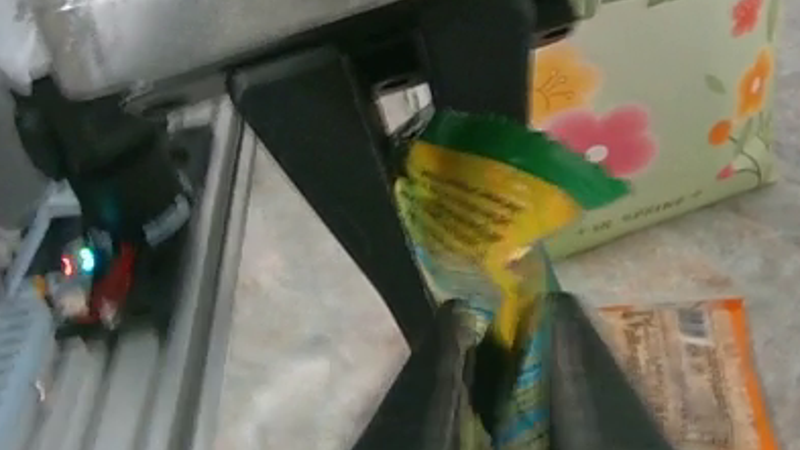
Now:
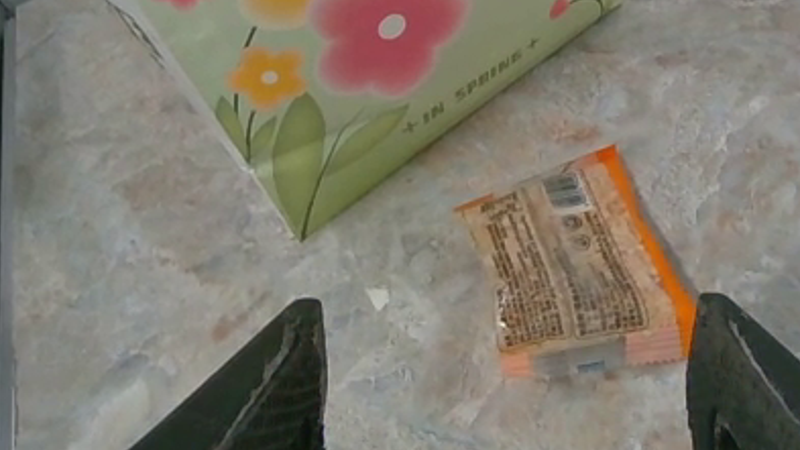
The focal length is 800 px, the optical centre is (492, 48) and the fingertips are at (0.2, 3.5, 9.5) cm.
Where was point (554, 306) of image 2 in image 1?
[666, 410]
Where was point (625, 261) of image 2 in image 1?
[729, 396]
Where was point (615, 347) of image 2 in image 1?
out of view
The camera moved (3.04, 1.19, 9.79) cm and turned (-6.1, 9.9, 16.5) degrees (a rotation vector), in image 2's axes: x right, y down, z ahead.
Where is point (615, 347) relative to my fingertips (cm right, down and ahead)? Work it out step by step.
In image 1: out of view, so can't triangulate
Depth: about 28.4 cm
Right of the camera = (x - centre x) * depth / focal length = (615 - 492) * 28.4 / 800 = 4.4 cm
Down from the camera = (y - centre y) * depth / focal length = (347 - 48) * 28.4 / 800 = 10.6 cm
Offset = (right, down, depth) - fingertips = (4.4, 10.6, 28.4) - (0.2, 3.5, 9.5) = (4.2, 7.1, 18.9) cm
Between the fingers? no
